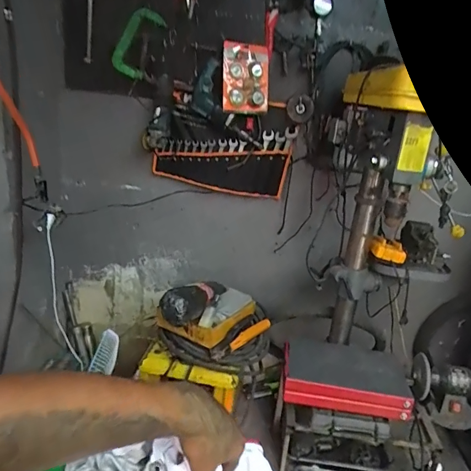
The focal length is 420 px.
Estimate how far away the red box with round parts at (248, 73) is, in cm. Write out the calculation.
Edges: (246, 43), (244, 114)
True size ≈ 23.7 cm
Size in pixels = √((246 - 244)² + (114 - 43)²) = 71 px
Distance from the camera = focal length × true size / size in pixels = 420 × 23.7 / 71 = 140.2 cm
